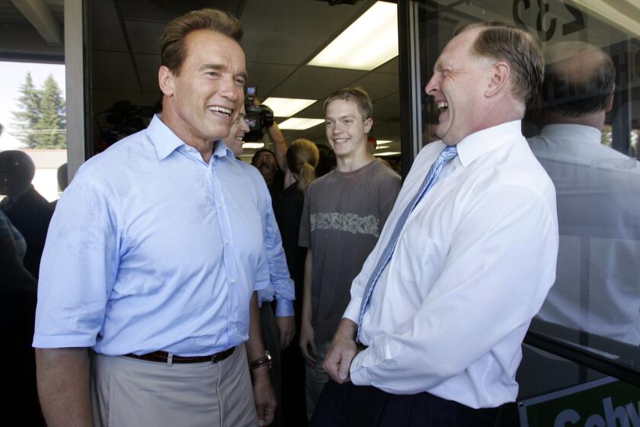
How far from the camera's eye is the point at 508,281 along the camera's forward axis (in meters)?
0.86

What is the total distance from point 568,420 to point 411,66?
4.69 ft

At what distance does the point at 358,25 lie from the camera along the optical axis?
11.6ft

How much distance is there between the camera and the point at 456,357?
2.87 feet

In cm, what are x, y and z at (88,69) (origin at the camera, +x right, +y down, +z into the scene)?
(-85, -52, 167)

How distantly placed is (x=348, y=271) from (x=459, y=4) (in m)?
1.18

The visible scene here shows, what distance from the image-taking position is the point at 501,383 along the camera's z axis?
1.01 meters

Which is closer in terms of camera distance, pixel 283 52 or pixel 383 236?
pixel 383 236

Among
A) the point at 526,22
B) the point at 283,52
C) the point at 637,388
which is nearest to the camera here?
the point at 637,388

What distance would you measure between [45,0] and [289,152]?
55.3 inches

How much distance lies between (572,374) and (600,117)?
0.76m

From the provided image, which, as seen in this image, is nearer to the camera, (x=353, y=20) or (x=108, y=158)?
(x=108, y=158)

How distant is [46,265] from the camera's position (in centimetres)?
97

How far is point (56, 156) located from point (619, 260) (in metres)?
1.86

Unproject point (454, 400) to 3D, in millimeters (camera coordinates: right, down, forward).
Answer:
(286, 398, 976)

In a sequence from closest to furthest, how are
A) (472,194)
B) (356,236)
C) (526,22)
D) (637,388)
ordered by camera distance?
(472,194) < (637,388) < (526,22) < (356,236)

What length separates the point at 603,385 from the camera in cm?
128

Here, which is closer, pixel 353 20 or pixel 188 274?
pixel 188 274

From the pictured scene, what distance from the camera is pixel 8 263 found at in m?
1.72

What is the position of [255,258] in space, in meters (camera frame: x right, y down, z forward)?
(-0.18, 0.12, 1.28)

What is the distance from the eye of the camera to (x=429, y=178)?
1.14 m

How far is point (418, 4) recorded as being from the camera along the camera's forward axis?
199 cm

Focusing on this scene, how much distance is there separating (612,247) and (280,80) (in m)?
4.59
